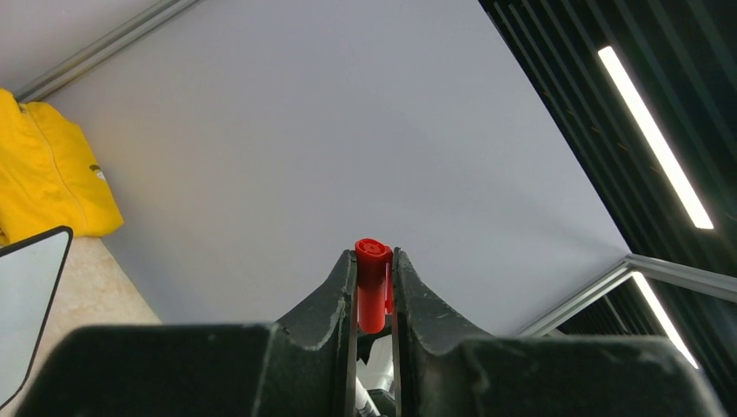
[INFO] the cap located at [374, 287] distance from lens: 0.15 m
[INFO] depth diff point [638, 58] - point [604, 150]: -0.62 m
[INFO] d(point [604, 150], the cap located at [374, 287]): 2.99 m
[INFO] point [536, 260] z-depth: 0.86 m
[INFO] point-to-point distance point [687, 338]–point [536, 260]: 3.26 m
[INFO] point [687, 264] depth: 2.50 m
